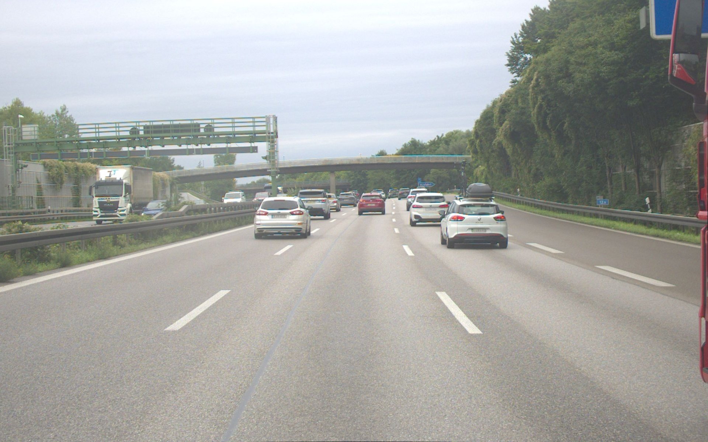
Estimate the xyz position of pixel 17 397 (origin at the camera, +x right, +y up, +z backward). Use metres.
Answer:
(-2.53, -1.36, -9.55)

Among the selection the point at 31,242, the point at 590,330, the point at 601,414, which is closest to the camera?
the point at 601,414

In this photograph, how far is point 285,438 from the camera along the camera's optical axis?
801 centimetres

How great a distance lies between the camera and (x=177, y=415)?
8.83m

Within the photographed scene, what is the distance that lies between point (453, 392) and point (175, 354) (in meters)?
3.23

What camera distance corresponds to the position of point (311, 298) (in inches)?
732

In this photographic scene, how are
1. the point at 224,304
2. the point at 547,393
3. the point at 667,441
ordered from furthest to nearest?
the point at 224,304, the point at 547,393, the point at 667,441

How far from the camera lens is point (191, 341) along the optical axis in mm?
13065

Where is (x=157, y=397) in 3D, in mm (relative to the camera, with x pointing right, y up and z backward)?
(-1482, -1373, -9641)

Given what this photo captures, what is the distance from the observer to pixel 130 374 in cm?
1085

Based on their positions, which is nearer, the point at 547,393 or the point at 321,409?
the point at 321,409

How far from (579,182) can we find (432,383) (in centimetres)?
6870

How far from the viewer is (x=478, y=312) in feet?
54.6

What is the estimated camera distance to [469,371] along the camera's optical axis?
1105 cm

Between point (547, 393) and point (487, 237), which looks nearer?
point (547, 393)

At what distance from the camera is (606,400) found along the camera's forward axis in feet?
31.0

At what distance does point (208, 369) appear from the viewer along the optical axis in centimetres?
1103

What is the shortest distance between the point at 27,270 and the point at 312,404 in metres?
13.5

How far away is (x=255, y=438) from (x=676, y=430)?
276 centimetres

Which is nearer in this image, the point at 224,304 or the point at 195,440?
the point at 195,440

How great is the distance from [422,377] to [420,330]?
3.84 metres

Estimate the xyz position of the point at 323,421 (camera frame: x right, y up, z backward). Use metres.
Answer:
(-0.19, -1.37, -8.53)

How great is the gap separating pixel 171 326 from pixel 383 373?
412 cm
